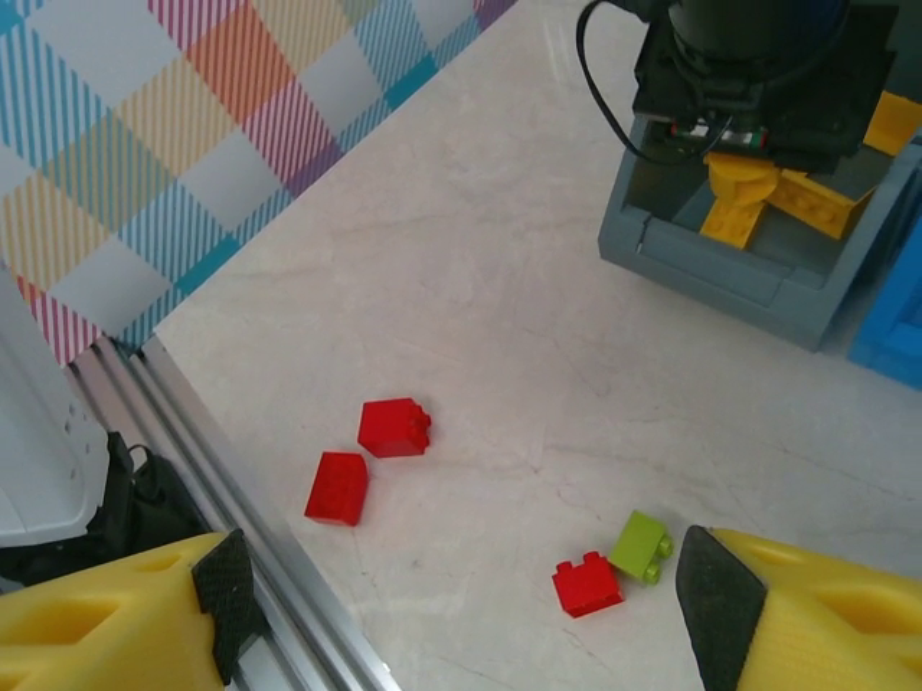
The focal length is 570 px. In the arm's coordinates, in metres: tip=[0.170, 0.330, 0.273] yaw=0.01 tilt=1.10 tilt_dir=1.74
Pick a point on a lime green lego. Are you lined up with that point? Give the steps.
Lime green lego: pixel (641, 544)
Going straight down, the gripper lands at: (619, 685)
Gap right in the picture ≈ 0.025 m
Gap up in the picture ≈ 0.062 m
Picture right, in the arm's axes = (cos(yaw), sin(yaw)) = (cos(0.01), sin(0.01)) = (1.000, 0.010)
Picture up, in the arm's axes = (-sin(yaw), cos(yaw)) = (-0.010, 1.000)
Move = gap right · picture right + gap up · picture up = 0.025 · (1.000, 0.010) + 0.062 · (-0.010, 1.000) = (0.024, 0.062) m
New position = tip + move = (0.170, 0.330) + (0.024, 0.062) = (0.194, 0.392) m
Length of the move = √(0.024² + 0.062²) = 0.066 m
Lined up (within 0.02 m)? 0.066 ≥ 0.02, so no
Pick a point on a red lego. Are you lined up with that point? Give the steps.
Red lego: pixel (589, 585)
Going straight down, the gripper lands at: (619, 685)
Gap right in the picture ≈ -0.006 m
Gap up in the picture ≈ 0.044 m
Picture right, in the arm's axes = (cos(yaw), sin(yaw)) = (cos(0.01), sin(0.01)) = (1.000, 0.010)
Picture up, in the arm's axes = (-sin(yaw), cos(yaw)) = (-0.010, 1.000)
Move = gap right · picture right + gap up · picture up = -0.006 · (1.000, 0.010) + 0.044 · (-0.010, 1.000) = (-0.006, 0.044) m
New position = tip + move = (0.170, 0.330) + (-0.006, 0.044) = (0.164, 0.374) m
Length of the move = √((-0.006)² + 0.044²) = 0.044 m
Lined up (within 0.02 m)? 0.044 ≥ 0.02, so no
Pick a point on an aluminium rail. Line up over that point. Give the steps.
Aluminium rail: pixel (218, 461)
Going straight down, the gripper lands at: (619, 685)
Gap right in the picture ≈ -0.300 m
Gap up in the picture ≈ 0.171 m
Picture right, in the arm's axes = (cos(yaw), sin(yaw)) = (cos(0.01), sin(0.01)) = (1.000, 0.010)
Picture up, in the arm's axes = (-sin(yaw), cos(yaw)) = (-0.010, 1.000)
Move = gap right · picture right + gap up · picture up = -0.300 · (1.000, 0.010) + 0.171 · (-0.010, 1.000) = (-0.302, 0.168) m
New position = tip + move = (0.170, 0.330) + (-0.302, 0.168) = (-0.132, 0.498) m
Length of the move = √((-0.302)² + 0.168²) = 0.346 m
Lined up already (within 0.02 m)? 0.346 ≥ 0.02, so no
